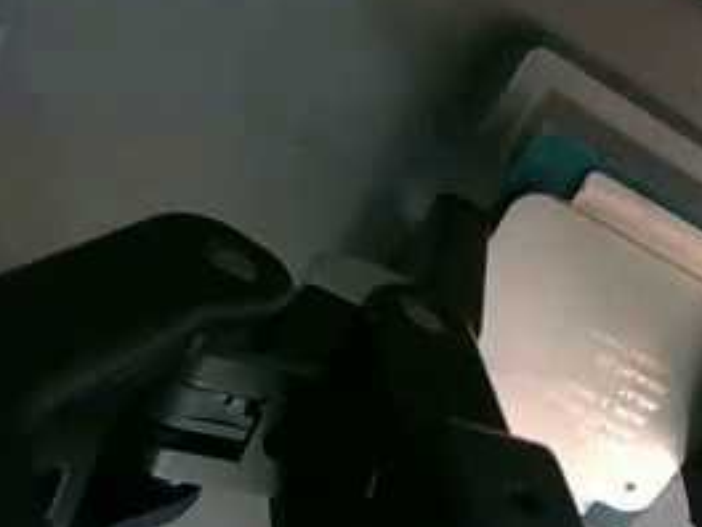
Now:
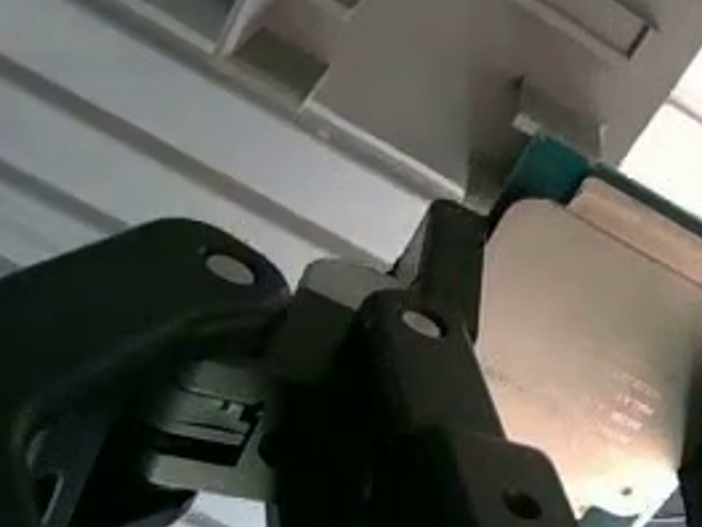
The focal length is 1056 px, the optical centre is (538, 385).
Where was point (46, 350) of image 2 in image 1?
on the gripper
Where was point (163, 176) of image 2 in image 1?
out of view
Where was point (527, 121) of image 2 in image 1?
out of view
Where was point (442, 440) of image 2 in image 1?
on the gripper
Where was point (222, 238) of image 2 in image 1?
on the gripper
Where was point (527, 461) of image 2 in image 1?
on the gripper
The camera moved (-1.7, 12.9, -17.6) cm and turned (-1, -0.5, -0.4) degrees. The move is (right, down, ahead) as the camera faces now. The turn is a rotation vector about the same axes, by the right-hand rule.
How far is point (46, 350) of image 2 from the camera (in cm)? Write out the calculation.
In image 1: it moves with the camera, so can't triangulate
Depth ≈ 8.3 cm
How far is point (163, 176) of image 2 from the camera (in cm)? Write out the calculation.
In image 1: out of view, so can't triangulate
Depth ≈ 40.3 cm
